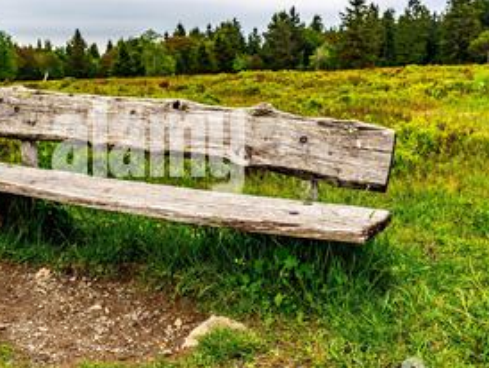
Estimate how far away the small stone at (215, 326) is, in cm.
415.6
